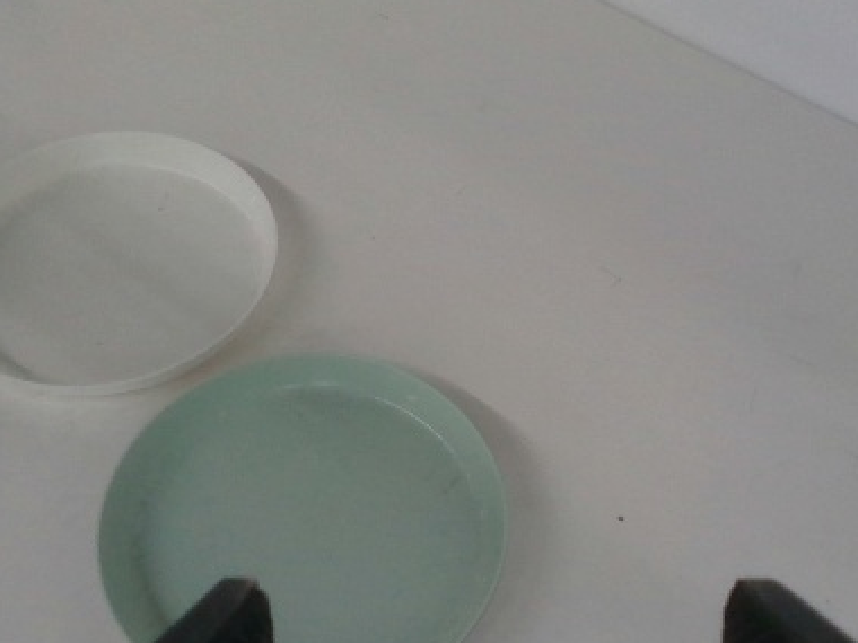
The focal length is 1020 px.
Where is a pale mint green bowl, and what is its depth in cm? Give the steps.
Pixel: (308, 479)
Edges: (134, 443), (481, 608)
Span in the image = sqrt((481 - 134)^2 + (608 - 443)^2) = 384 px
Physical span ≈ 18.1 cm
Distance from the camera = focal length * physical span / span in the image = 1020 * 18.1 / 384 = 48.1 cm
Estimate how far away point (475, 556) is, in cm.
47.6
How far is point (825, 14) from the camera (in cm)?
65.1
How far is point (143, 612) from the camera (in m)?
0.448
